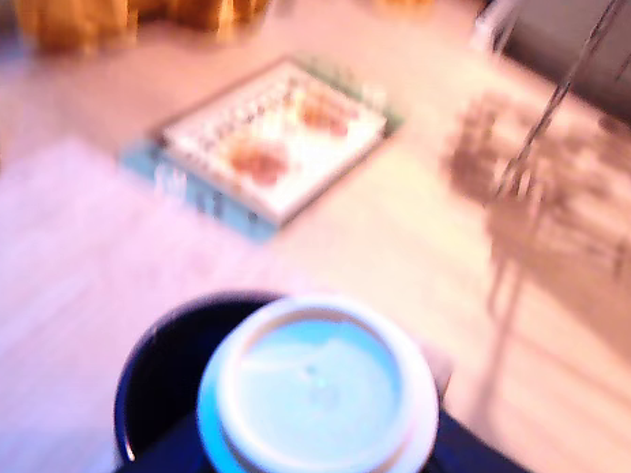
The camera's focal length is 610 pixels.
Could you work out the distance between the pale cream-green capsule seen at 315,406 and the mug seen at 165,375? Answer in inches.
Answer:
4.8 in
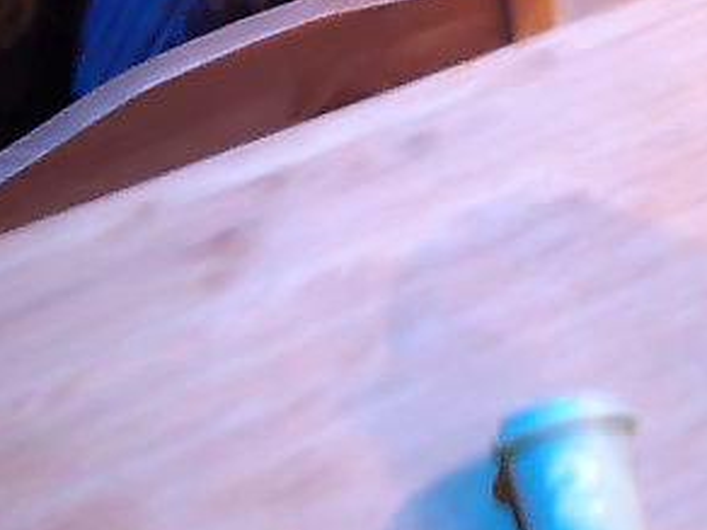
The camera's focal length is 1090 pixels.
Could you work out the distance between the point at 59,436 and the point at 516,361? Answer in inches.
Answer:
4.8 in
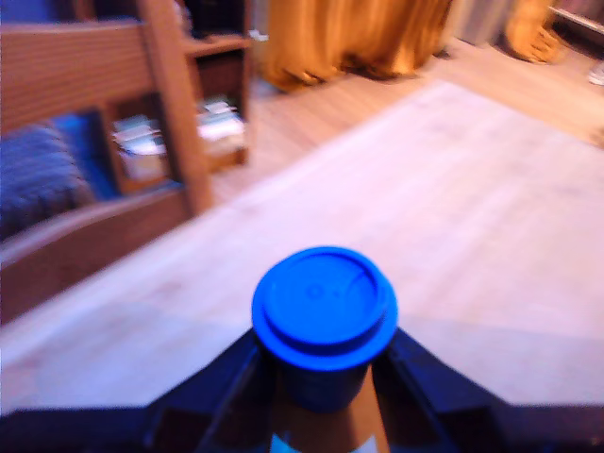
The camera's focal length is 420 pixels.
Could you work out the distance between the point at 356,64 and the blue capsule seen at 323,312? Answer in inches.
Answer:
75.2 in
